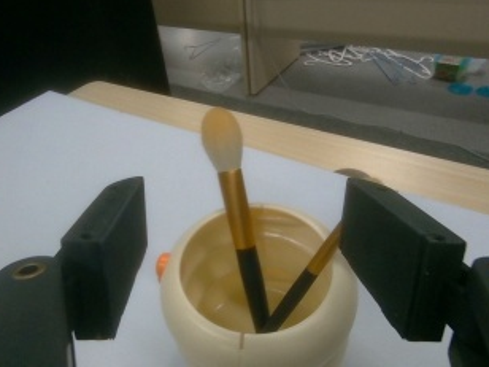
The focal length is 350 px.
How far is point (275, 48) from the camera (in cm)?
185.8
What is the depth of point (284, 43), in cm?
193.7
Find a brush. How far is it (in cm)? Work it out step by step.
Pixel: (221, 129)
Edges: (216, 109), (260, 327)
Size in pixels = √((260 − 216)² + (327 − 109)²) = 222 px
Actual size ≈ 12.7 cm
Depth = focal length × actual size ÷ size in pixels = 350 × 12.7 ÷ 222 = 20.0 cm
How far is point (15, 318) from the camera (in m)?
0.052
